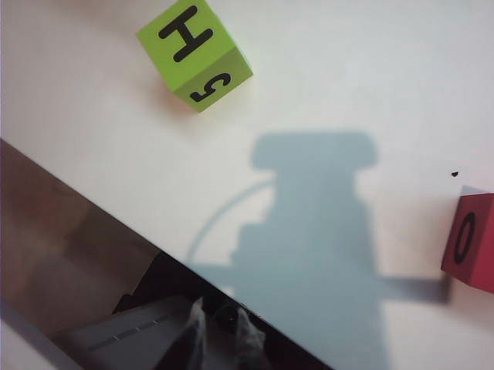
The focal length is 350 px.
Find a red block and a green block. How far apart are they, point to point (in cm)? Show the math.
Red block: pixel (468, 253), depth ≈ 19.1 cm
Green block: pixel (197, 59), depth ≈ 22.4 cm
Difference across the image ≈ 19.2 cm
Depth difference = 22.4 - 19.1 = 3.3 cm
Total distance = sqrt(difference across the image^2 + depth difference^2) = sqrt(19.2^2 + 3.3^2) = 19.5 cm
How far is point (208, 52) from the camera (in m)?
0.222
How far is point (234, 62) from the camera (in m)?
0.235
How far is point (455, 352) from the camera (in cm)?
22.2
